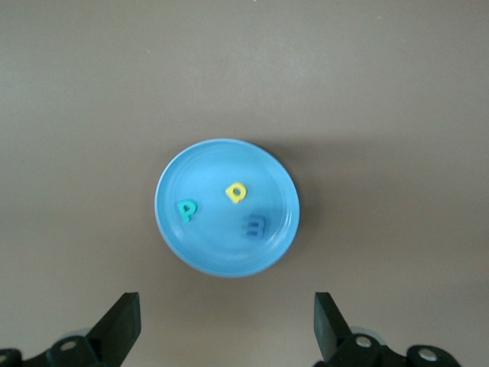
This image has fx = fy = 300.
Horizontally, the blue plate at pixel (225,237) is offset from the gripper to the left.
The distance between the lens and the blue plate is 0.434 m.
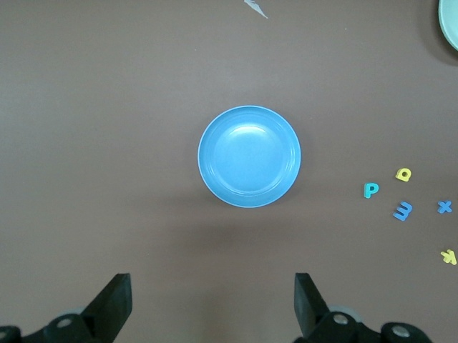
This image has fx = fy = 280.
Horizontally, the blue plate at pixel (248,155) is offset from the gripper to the right.
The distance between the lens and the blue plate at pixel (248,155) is 0.552 m.
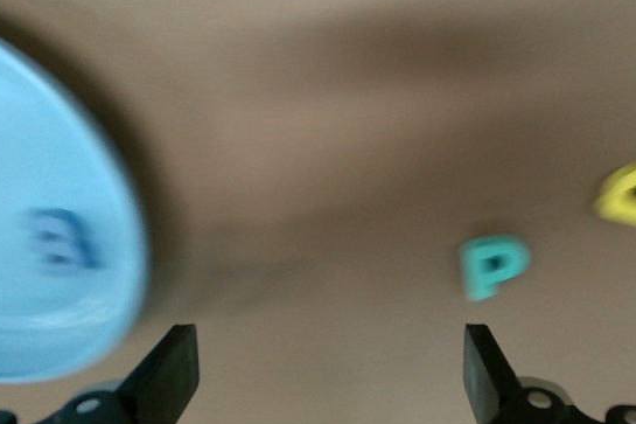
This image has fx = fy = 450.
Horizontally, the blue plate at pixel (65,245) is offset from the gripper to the left.
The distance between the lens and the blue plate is 0.225 m.
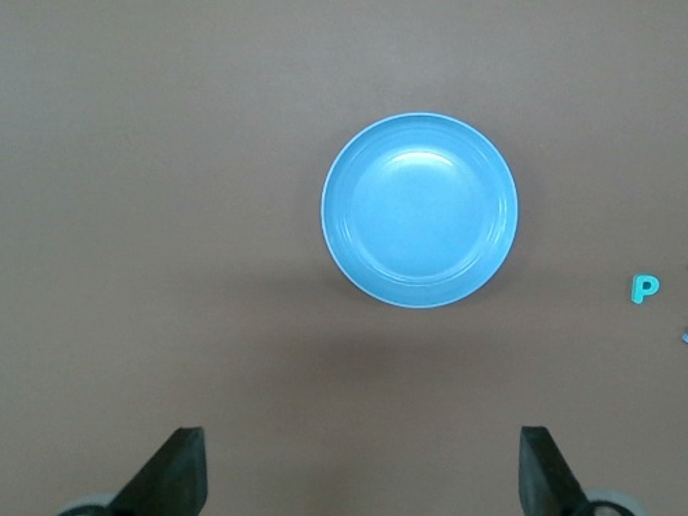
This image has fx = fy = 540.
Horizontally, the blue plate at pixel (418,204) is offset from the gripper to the right.
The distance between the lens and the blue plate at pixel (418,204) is 0.555 m.
